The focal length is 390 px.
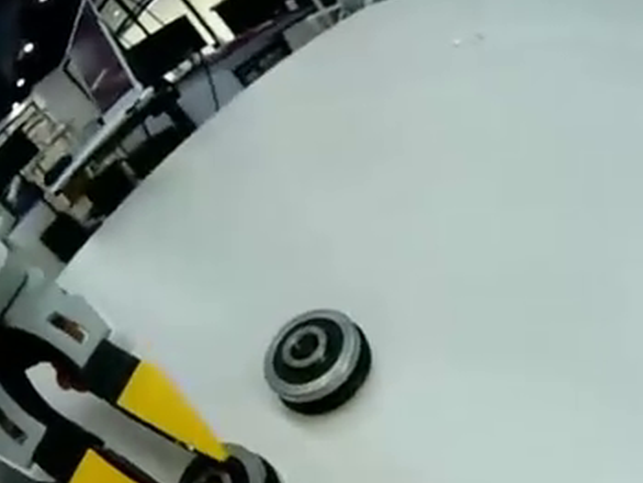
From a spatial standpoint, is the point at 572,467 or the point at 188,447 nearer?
the point at 572,467

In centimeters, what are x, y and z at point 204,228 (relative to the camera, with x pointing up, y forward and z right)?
(1.3, 32.9, -10.1)

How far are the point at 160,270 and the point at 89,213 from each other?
3.596 m

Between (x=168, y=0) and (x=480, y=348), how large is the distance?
175.89 inches

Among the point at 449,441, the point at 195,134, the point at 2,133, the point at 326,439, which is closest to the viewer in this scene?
the point at 449,441

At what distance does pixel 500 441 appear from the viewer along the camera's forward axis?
10.6 centimetres

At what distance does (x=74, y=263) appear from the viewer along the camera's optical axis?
50.4 centimetres

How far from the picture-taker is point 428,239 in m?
0.193

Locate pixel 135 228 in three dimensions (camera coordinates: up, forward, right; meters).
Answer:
(0.023, 0.446, -0.230)

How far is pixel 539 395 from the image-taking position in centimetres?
11.1

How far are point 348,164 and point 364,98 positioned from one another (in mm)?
137

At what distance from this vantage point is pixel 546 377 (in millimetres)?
114

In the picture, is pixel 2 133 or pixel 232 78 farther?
pixel 2 133

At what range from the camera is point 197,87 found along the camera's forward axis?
1973 millimetres

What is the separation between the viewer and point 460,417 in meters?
0.119

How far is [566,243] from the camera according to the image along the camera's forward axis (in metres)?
0.151

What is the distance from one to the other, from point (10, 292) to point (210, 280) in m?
0.146

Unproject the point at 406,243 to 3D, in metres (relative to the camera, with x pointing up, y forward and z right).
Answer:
(0.000, 0.198, 0.044)

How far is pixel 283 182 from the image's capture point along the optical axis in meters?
0.321

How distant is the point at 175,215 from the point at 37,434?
1.011 ft

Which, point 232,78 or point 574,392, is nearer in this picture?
point 574,392

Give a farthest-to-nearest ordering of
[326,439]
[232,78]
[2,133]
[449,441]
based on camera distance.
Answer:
[2,133], [232,78], [326,439], [449,441]

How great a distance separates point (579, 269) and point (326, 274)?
12.9 cm
